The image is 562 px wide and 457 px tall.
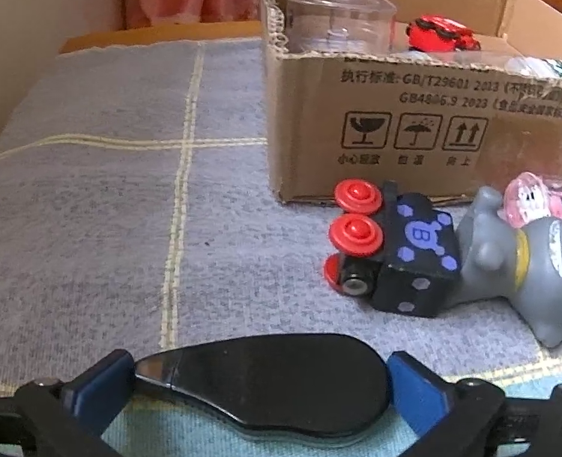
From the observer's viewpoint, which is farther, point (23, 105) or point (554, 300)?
point (23, 105)

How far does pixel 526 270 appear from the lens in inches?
5.99

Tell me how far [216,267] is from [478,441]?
0.13m

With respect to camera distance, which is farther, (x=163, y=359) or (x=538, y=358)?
(x=538, y=358)

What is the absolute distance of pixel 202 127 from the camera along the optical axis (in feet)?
0.83

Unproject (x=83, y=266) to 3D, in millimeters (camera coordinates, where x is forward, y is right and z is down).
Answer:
(177, -84, 15)

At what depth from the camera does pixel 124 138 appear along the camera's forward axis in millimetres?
242

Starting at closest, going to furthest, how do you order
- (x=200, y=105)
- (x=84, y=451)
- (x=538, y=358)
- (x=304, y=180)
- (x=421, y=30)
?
(x=84, y=451) < (x=538, y=358) < (x=304, y=180) < (x=200, y=105) < (x=421, y=30)

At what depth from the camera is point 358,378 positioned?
12.9 cm

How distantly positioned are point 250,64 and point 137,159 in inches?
5.23

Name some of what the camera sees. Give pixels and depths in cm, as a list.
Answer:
- open cardboard box (477, 136): 18.7 cm

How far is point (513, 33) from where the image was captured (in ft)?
1.20

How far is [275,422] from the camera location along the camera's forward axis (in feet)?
0.39

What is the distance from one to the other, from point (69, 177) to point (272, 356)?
151mm

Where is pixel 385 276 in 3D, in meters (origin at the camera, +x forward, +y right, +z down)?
(0.158, 0.038, 0.017)

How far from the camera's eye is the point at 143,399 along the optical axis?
14.0cm

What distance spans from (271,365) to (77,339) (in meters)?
0.08

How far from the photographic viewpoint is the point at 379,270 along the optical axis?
16.2 cm
